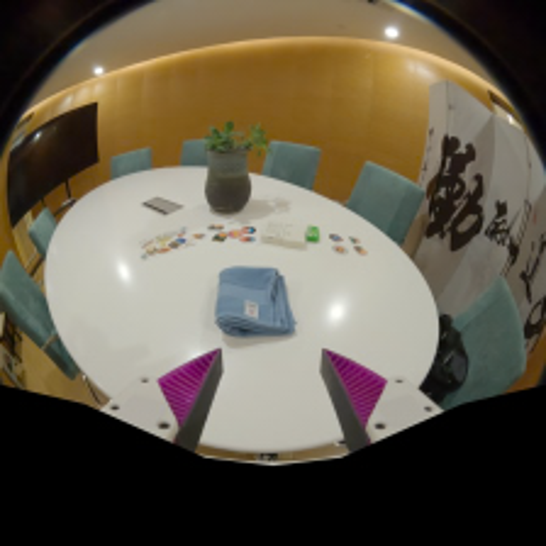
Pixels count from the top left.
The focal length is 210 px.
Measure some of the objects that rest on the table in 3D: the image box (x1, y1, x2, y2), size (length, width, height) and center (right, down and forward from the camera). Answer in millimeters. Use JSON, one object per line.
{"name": "folded blue cloth", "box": [214, 268, 295, 336], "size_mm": [167, 154, 62], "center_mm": [-41, 69, 489]}

